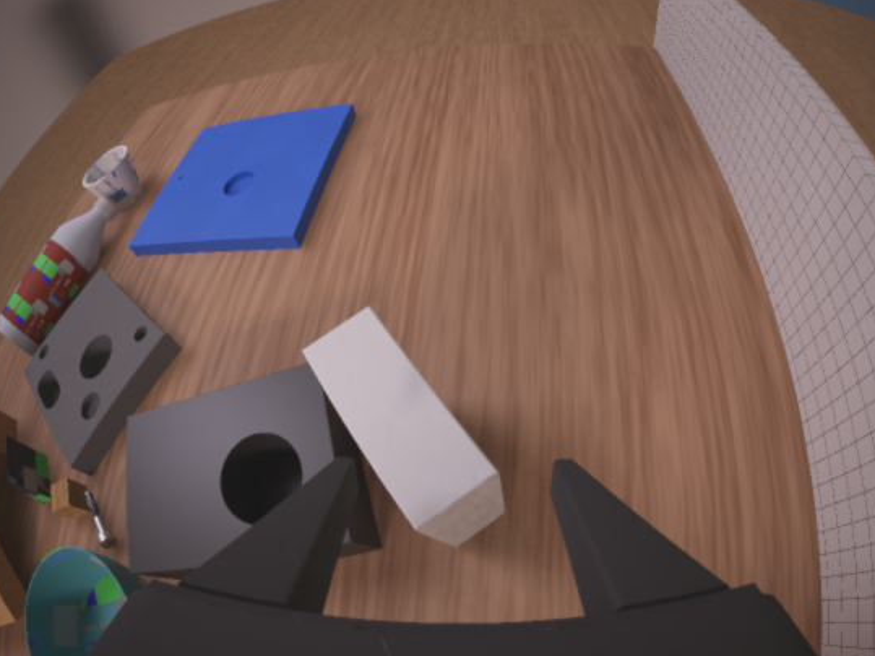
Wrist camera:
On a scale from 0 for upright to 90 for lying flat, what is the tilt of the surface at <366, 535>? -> 0 deg
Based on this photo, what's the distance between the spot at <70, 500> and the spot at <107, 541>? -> 5.0cm
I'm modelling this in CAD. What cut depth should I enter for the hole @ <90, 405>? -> 0.9cm
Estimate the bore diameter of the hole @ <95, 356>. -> 4.5cm
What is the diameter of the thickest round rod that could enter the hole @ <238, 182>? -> 3.7cm
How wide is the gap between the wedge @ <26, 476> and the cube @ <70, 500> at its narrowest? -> 3.0cm
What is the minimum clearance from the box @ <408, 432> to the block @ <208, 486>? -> 1.2cm
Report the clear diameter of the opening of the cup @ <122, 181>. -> 6.5cm
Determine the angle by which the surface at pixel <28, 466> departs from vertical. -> 0 deg
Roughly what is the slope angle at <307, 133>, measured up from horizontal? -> 0 deg
